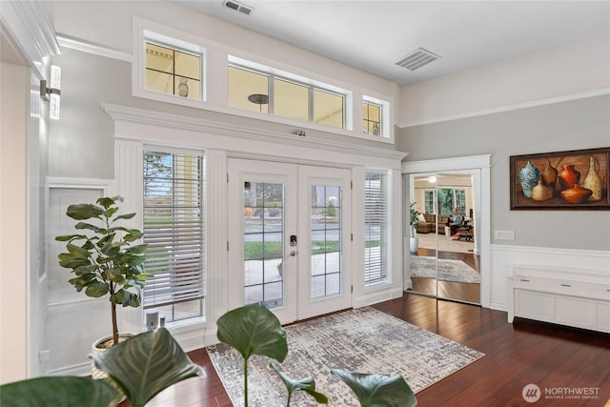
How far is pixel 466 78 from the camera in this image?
4855mm

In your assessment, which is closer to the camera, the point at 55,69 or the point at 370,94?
the point at 55,69

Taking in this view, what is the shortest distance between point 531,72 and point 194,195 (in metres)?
4.79

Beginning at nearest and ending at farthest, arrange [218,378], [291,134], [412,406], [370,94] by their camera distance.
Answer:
[412,406]
[218,378]
[291,134]
[370,94]

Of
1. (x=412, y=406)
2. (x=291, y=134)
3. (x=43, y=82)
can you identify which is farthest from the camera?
(x=291, y=134)

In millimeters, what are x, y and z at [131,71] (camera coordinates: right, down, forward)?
(-1687, -1285, 3010)

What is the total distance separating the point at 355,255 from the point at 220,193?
225cm

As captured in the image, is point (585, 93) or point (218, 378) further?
point (585, 93)

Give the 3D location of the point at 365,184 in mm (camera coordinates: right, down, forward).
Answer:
(952, -300, 4879)

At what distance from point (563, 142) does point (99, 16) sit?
5536 millimetres

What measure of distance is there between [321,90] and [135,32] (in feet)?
7.97

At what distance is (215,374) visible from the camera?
111 inches

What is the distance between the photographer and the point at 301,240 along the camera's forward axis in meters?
4.15

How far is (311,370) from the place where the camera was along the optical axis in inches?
114

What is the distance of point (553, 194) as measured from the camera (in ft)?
13.7

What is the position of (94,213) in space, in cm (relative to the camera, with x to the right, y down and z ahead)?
(-155, 8, 229)

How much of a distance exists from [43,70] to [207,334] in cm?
279

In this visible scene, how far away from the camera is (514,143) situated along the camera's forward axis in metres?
4.47

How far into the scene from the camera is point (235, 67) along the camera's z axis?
3.78m

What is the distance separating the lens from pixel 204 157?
3.39 meters

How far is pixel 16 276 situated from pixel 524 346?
4.52m

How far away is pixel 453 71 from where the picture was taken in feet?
15.9

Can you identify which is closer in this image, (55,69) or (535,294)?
(55,69)
